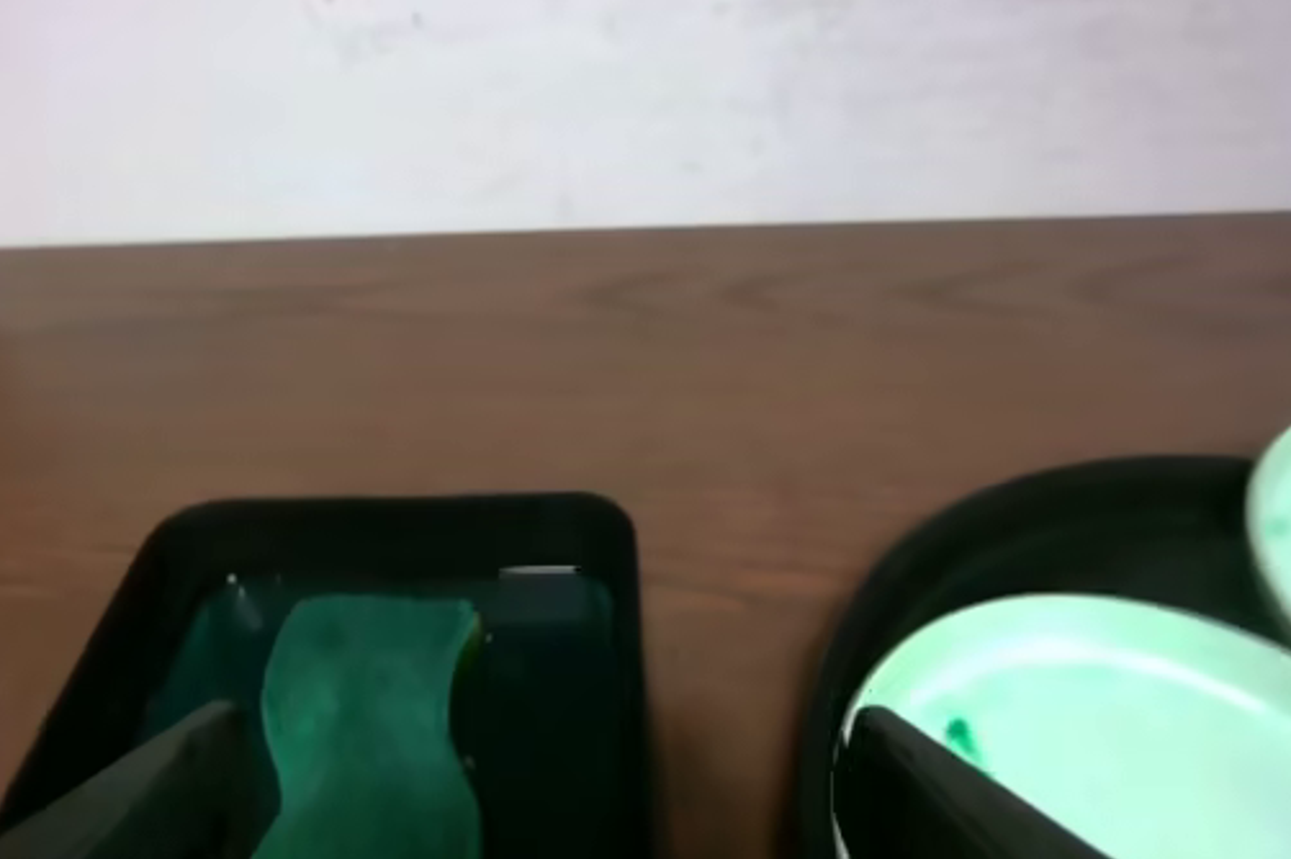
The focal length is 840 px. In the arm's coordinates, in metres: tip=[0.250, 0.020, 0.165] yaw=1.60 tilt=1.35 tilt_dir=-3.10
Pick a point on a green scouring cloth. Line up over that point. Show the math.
Green scouring cloth: pixel (371, 847)
Going straight down, the gripper lands: below the picture
Offset right in the picture: about -0.056 m
Offset up in the picture: about 0.061 m
Picture right, in the arm's axes = (cos(yaw), sin(yaw)) = (cos(1.60), sin(1.60)) = (-0.029, 1.000)
Picture up, in the arm's axes = (-sin(yaw), cos(yaw)) = (-1.000, -0.029)
Move = offset right * picture right + offset up * picture up = -0.056 * (-0.029, 1.000) + 0.061 * (-1.000, -0.029) = (-0.059, -0.058) m
Goal = tip + move = (0.250, 0.020) + (-0.059, -0.058) = (0.191, -0.038) m
Length of the move = sqrt((-0.059)^2 + (-0.058)^2) = 0.083 m
Lined up before the move (within 0.02 m)? 0.083 >= 0.02, so no
